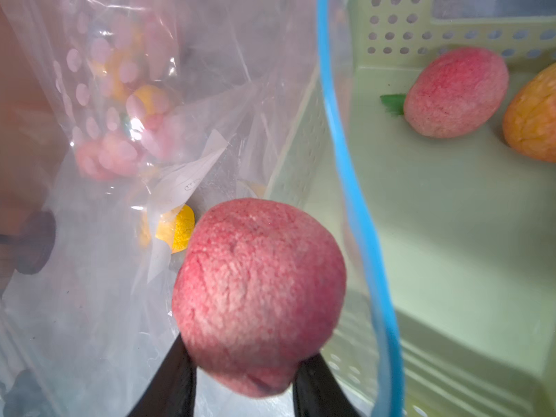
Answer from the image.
Operator: Measure the width of the pink-red peach seen at column 258, row 288 from the image. Answer in centimetres. Just the number.
Robot: 5.2
